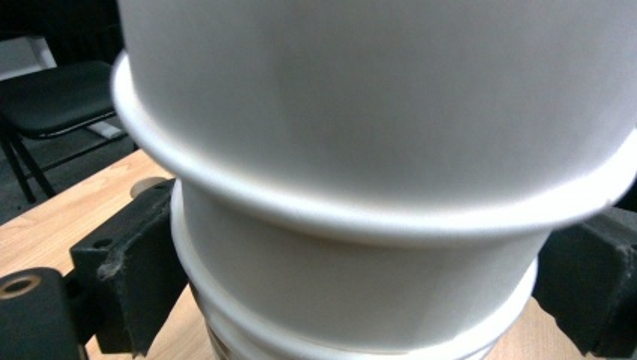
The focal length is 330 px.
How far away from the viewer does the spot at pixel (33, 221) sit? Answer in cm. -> Approximately 37.1 centimetres.
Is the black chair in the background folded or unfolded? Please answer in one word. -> Unfolded
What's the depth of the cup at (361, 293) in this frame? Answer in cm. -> Approximately 4.8 centimetres.
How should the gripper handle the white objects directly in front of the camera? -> It should grip them gently around the sides so that their walls are not crushed.
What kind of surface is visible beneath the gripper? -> A light wooden tabletop
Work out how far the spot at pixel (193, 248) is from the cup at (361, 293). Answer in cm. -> Approximately 3.6 centimetres.
